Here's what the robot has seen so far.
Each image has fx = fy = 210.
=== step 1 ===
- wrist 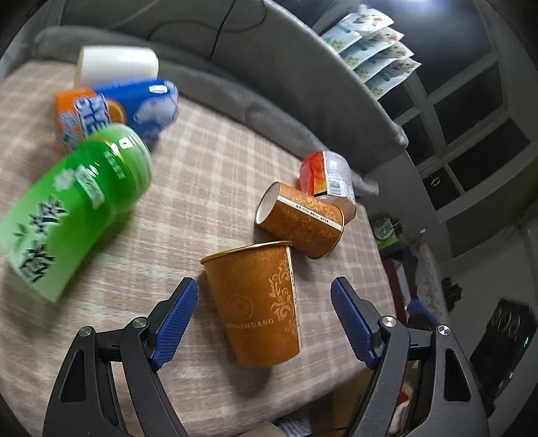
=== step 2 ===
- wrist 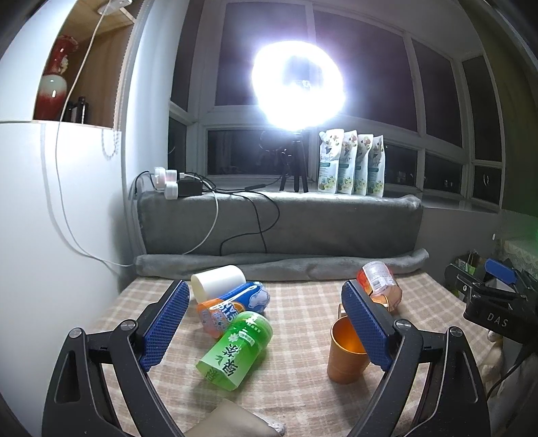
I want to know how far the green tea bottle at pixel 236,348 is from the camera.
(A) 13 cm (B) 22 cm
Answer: (B) 22 cm
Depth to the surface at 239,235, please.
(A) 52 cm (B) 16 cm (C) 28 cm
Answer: (A) 52 cm
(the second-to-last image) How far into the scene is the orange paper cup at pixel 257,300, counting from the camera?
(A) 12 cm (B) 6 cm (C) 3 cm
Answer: (A) 12 cm
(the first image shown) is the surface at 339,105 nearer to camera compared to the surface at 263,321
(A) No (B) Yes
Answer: (A) No
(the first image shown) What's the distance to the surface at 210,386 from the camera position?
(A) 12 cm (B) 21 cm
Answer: (A) 12 cm
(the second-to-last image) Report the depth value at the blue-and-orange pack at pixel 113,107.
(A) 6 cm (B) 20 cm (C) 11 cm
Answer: (C) 11 cm
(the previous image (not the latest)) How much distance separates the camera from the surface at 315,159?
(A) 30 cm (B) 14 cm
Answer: (A) 30 cm
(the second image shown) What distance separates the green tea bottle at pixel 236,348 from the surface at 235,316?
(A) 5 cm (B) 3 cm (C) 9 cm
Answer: (C) 9 cm
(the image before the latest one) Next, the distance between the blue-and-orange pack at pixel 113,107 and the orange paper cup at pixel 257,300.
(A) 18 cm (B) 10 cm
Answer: (A) 18 cm
